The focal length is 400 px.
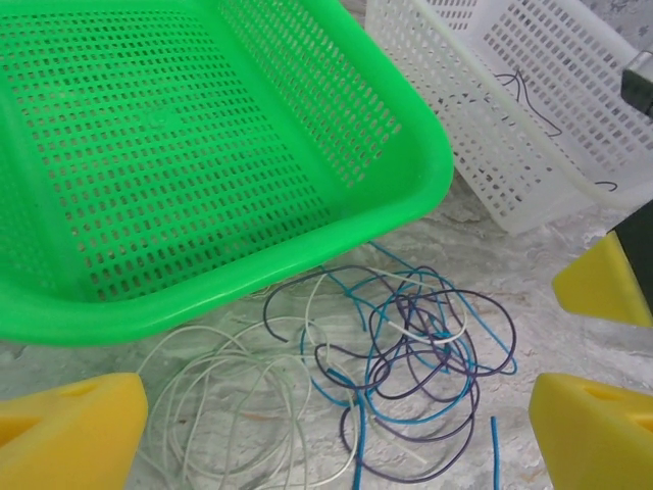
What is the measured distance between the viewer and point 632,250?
136 millimetres

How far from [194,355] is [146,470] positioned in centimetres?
6.1

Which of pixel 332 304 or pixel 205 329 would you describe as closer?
pixel 205 329

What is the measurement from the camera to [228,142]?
316mm

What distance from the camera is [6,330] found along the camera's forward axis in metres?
0.128

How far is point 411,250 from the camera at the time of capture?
326 mm

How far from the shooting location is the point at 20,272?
174mm

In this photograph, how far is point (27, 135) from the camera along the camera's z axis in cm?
26.6

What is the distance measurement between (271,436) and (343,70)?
24.7 centimetres

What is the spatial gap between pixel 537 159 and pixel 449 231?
9.2cm

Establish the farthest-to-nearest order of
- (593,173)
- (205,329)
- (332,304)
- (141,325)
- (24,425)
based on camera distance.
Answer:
(593,173), (332,304), (205,329), (141,325), (24,425)

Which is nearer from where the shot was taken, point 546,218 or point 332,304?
point 332,304

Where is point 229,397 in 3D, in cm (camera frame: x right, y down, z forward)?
(-5.8, 8.7, 22.8)

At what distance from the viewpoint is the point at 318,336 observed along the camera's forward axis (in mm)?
264

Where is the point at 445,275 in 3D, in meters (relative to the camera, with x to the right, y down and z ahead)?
(0.092, 0.024, 0.324)

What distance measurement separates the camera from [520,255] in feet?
1.192

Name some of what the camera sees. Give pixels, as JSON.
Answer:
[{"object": "cables", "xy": [393, 357]}]

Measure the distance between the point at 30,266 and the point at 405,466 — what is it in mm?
230
